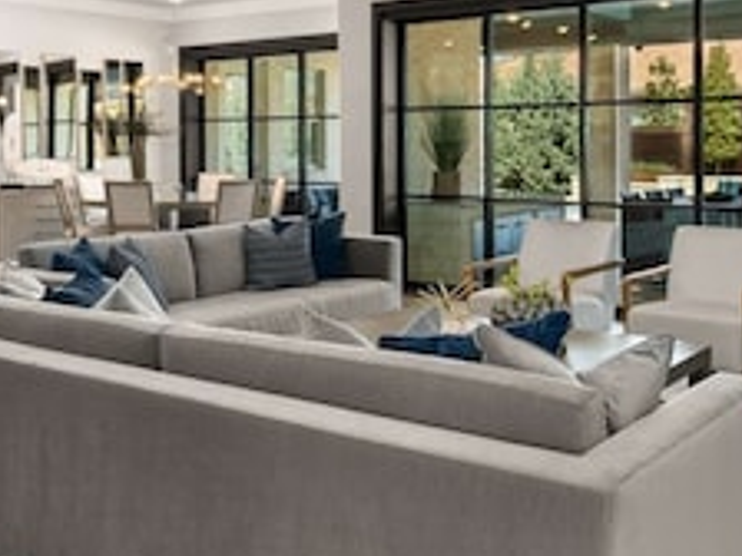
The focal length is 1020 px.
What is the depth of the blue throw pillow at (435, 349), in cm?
246.3
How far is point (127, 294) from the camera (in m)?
3.42
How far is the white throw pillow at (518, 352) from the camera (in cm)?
235.9
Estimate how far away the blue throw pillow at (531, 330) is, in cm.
269.0
